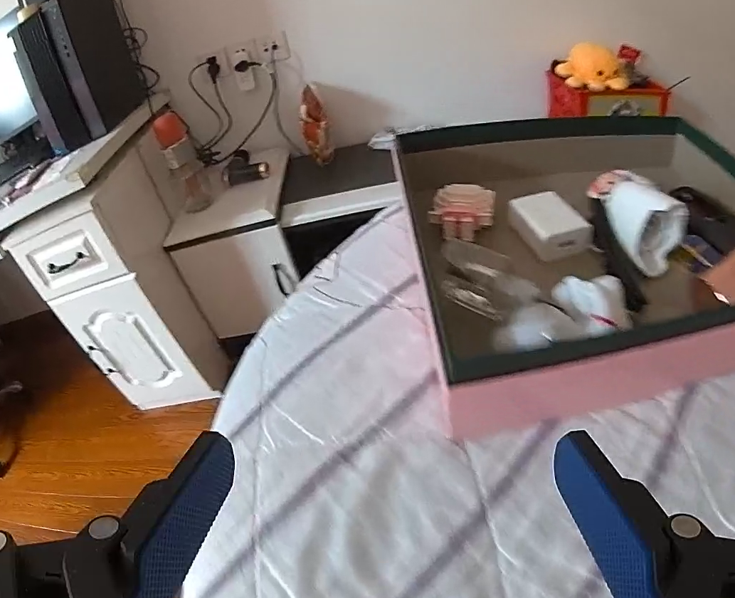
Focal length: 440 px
The white adapter at <548, 222> is at a depth of 271 mm.
The white desk at <67, 244> is at a depth of 761 mm.
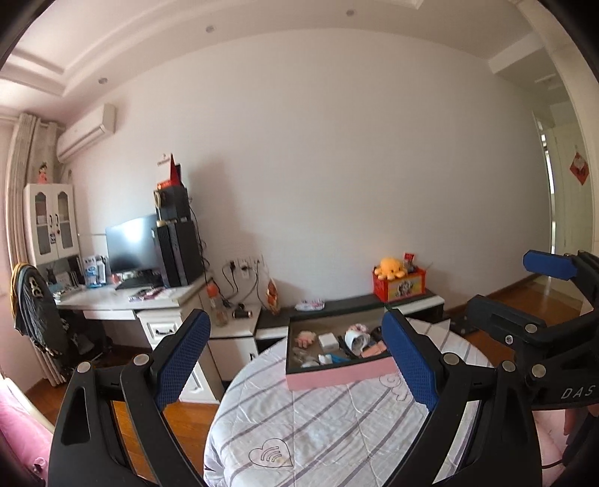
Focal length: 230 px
The white quilted cloth at <318, 423> is at a depth of 303 mm.
The spot at <122, 317> is at a depth of 997 mm.
